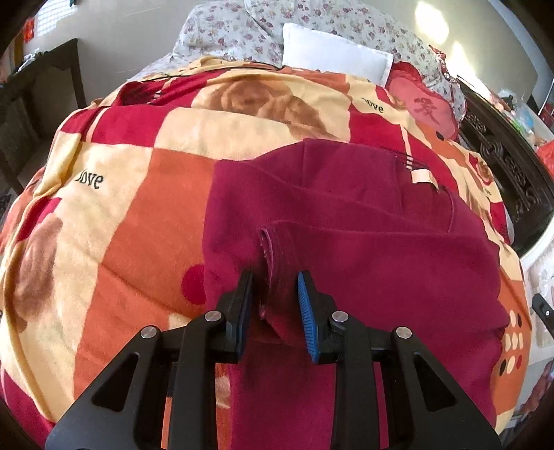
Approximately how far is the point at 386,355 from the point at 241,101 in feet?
1.021

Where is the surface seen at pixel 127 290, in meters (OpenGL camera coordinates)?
(-0.119, -0.052, -0.137)

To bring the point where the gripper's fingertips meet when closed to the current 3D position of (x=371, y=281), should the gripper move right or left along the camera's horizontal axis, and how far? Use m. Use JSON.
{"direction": "right", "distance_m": 0.077}

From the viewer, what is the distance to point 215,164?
16.6cm

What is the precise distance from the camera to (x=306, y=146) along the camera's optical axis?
0.185m

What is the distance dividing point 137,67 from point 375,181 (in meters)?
1.415

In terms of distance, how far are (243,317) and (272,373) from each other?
2.95 inches

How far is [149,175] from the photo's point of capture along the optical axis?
186 mm

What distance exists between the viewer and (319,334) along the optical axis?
74 mm

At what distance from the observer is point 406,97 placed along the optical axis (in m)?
0.573

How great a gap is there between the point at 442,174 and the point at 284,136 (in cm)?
34.7

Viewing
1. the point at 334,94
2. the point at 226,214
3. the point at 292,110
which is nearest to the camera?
the point at 226,214

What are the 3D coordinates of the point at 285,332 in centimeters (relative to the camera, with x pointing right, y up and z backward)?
(0.7, -6.6, -12.1)

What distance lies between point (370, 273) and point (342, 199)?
0.069 m

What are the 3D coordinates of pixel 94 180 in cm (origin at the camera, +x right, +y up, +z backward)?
(-19.9, 5.1, -17.0)

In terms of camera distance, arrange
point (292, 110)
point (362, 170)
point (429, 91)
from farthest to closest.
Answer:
point (429, 91)
point (292, 110)
point (362, 170)

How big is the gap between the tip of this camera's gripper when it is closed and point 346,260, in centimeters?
6.1

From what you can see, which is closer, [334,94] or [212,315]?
[212,315]

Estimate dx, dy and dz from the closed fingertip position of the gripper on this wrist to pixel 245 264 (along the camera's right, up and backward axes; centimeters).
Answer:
(-1.9, 0.9, -1.0)

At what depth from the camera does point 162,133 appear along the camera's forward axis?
19.0cm

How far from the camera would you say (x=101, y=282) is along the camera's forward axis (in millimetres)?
131

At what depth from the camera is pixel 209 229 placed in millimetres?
152

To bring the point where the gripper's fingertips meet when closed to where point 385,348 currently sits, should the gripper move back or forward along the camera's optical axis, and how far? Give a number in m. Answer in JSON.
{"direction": "back", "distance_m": 0.066}

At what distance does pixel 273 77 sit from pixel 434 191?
0.941 ft

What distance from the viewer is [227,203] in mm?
154

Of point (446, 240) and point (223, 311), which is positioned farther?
point (446, 240)

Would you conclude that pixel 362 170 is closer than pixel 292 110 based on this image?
Yes
